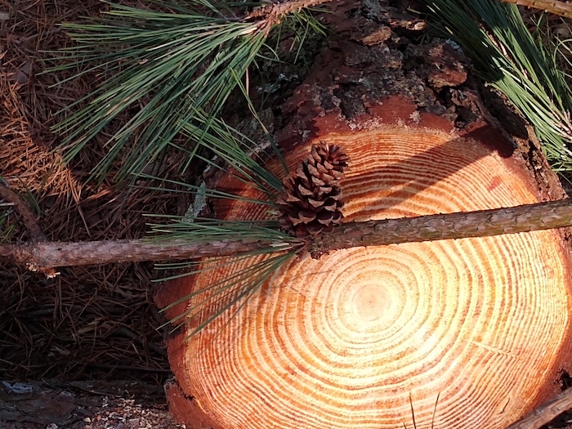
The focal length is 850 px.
Q: please estimate depth for the green pine needle at (226,289)
Reply in plain English.
A: Seen from the camera, the green pine needle at (226,289) lies at a depth of 0.695 m.
Q: I want to know how far the spot at (527,46) is from the camera. Reply in plain English.
A: The distance between the lens and the spot at (527,46) is 0.818 m.
Q: Which of the spot at (335,160) and the spot at (328,108) is the camera farther from? Reply in plain English.
A: From the camera's viewpoint, the farther of the spot at (335,160) and the spot at (328,108) is the spot at (328,108).
Q: Report the depth value at the spot at (506,66). Reply in plain English.
A: The range from the camera to the spot at (506,66) is 0.786 m.
Q: Any idea how far the green pine needle at (226,289) is from the spot at (527,46)? Reply in plain English.
A: The segment joining the green pine needle at (226,289) and the spot at (527,46) has a length of 0.378 m.
